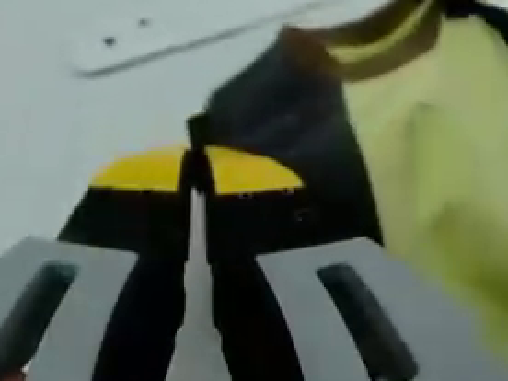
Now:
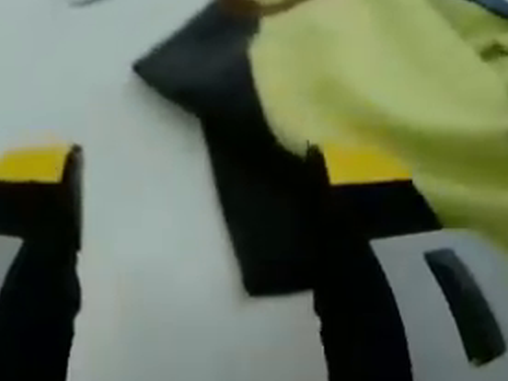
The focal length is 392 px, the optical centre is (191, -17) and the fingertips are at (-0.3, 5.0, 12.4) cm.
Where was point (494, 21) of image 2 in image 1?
out of view
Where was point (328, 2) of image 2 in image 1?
[415, 68]
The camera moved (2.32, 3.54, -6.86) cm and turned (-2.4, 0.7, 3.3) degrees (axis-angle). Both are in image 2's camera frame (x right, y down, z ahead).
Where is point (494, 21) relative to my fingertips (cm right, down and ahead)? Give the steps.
Same point in image 1: out of view, so can't triangulate
Depth by eye ≈ 19.1 cm
Right of the camera ≈ 19.1 cm
Down from the camera ≈ 2.4 cm
From the fingertips = (right, down, depth) − fingertips = (19.1, 2.4, 19.1) − (-0.3, 5.0, 12.4) = (19.4, -2.6, 6.7) cm
Between the fingers? no
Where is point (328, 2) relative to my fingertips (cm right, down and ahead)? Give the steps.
Same point in image 1: (415, 68)
Lens distortion: too large to triangulate
Depth by eye ≈ 27.4 cm
Right of the camera ≈ 10.0 cm
Down from the camera ≈ 1.4 cm
From the fingertips = (right, down, depth) − fingertips = (10.0, 1.4, 27.4) − (-0.3, 5.0, 12.4) = (10.3, -3.6, 15.0) cm
Between the fingers? no
